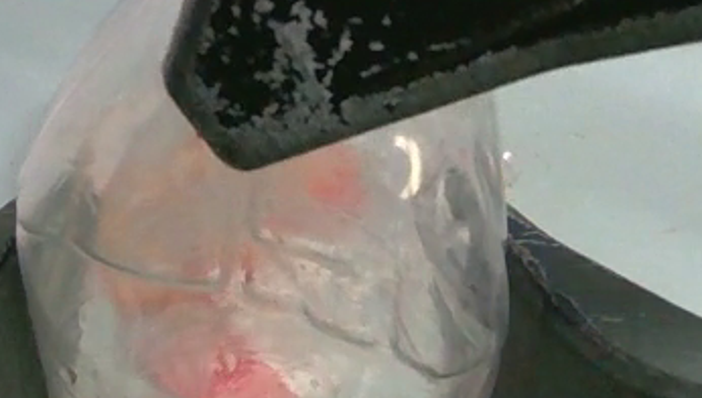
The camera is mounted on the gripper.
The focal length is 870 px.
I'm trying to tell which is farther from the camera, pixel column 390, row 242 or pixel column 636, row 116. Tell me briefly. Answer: Pixel column 636, row 116 is deeper.
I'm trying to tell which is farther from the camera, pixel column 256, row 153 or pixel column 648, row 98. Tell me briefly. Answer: Pixel column 648, row 98 is deeper.
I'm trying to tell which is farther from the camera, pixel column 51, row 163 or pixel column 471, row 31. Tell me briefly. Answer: Pixel column 51, row 163 is deeper.
